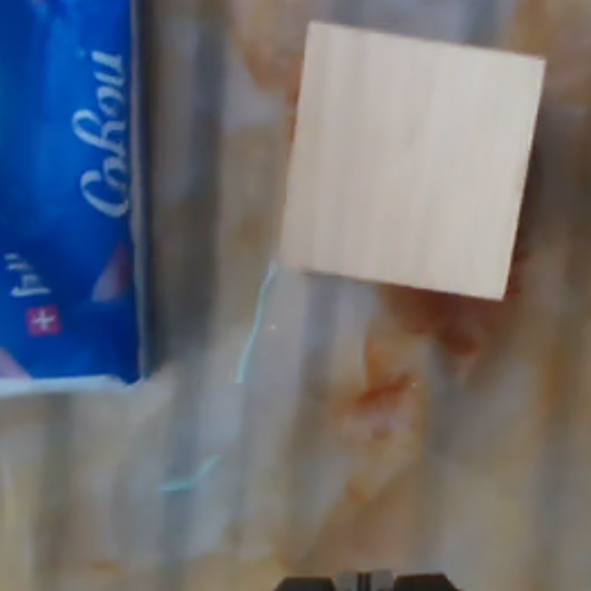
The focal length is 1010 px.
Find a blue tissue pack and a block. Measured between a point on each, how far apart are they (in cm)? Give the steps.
Blue tissue pack: pixel (21, 177), depth ≈ 27.3 cm
Block: pixel (413, 139), depth ≈ 25.1 cm
Gap across the image ≈ 10.5 cm
Depth gap = 27.3 - 25.1 = 2.2 cm
Distance = sqrt(gap across the image^2 + depth gap^2) = sqrt(10.5^2 + 2.2^2) = 10.7 cm
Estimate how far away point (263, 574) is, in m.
0.33
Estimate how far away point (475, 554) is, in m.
0.33
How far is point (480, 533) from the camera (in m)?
0.33
